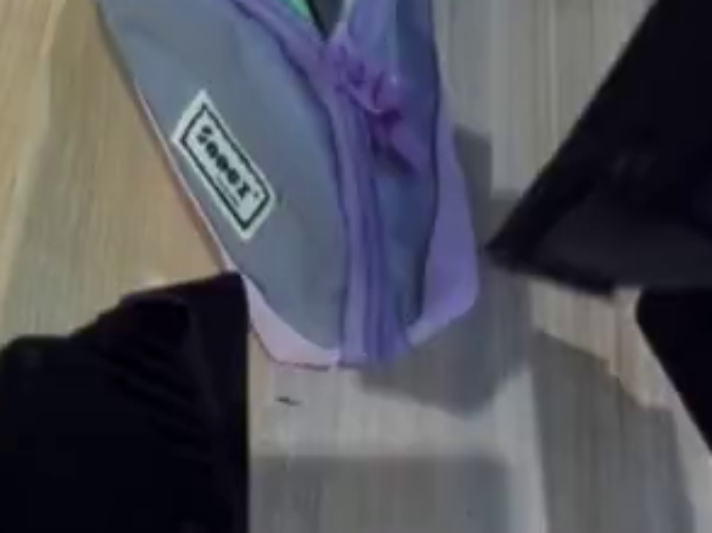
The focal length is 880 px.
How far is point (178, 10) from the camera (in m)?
0.23
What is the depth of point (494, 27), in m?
0.33
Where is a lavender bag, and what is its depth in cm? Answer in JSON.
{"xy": [275, 154], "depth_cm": 22.7}
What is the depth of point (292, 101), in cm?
21.6
